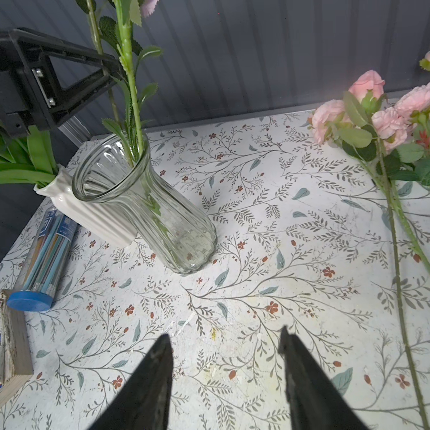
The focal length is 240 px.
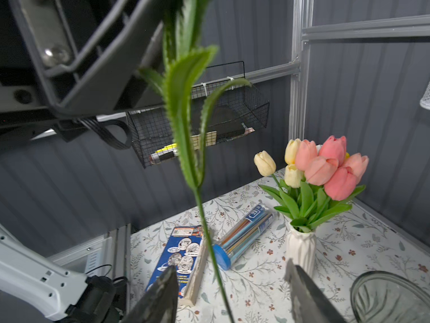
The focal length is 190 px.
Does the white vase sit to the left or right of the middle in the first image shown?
left
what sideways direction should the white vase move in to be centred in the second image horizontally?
left
